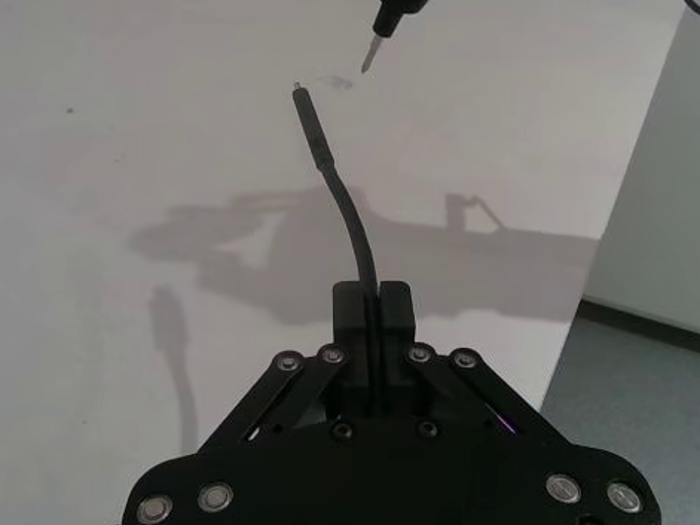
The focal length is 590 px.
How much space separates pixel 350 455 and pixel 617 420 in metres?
1.00

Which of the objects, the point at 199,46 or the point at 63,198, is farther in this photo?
the point at 199,46

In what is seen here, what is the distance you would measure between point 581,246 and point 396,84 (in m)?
0.19

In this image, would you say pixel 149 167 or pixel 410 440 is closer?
pixel 410 440

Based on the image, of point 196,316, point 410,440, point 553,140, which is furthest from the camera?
point 553,140

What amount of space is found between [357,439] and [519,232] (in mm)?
248

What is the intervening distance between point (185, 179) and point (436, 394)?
26.0 cm

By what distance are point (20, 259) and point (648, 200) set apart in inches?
34.56

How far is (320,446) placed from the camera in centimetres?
11.6

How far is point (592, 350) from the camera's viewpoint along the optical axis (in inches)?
42.20

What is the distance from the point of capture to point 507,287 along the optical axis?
31.1 cm

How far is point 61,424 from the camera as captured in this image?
0.824 feet

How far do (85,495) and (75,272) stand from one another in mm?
121

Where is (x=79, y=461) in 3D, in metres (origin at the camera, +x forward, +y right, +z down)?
(0.241, -0.112, 0.082)

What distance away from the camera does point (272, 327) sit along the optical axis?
0.29 metres

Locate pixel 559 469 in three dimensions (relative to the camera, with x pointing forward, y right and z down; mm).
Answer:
(110, 39, 39)

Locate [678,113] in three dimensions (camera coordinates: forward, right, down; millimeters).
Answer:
(804, 456, -206)

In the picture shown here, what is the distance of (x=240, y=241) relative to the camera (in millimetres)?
327

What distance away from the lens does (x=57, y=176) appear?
1.157ft

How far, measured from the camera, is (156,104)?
1.347ft

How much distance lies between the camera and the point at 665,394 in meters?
1.02

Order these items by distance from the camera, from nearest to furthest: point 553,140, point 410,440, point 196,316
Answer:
point 410,440 → point 196,316 → point 553,140

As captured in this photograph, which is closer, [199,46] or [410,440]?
[410,440]
